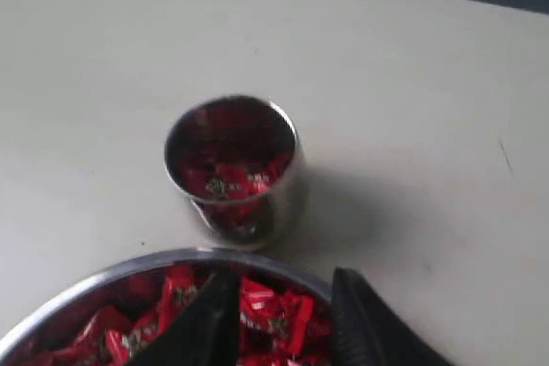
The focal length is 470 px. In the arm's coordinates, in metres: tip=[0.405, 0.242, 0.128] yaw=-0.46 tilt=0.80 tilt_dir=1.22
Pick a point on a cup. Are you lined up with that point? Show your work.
Cup: pixel (272, 214)
Going straight down, the gripper lands at: (311, 351)
Offset right in the picture ≈ -0.018 m
Offset up in the picture ≈ 0.063 m
Picture right, in the arm's axes = (cos(yaw), sin(yaw)) = (cos(-0.46), sin(-0.46)) = (0.896, -0.444)
Picture up, in the arm's axes = (-sin(yaw), cos(yaw)) = (0.444, 0.896)
Move = offset right × picture right + offset up × picture up = -0.018 × (0.896, -0.444) + 0.063 × (0.444, 0.896) = (0.012, 0.064) m
Goal = tip + move = (0.405, 0.242) + (0.012, 0.064) = (0.417, 0.306) m
Length of the move = √(0.012² + 0.064²) = 0.065 m
Lined up (within 0.02 m)? 0.065 ≥ 0.02, so no
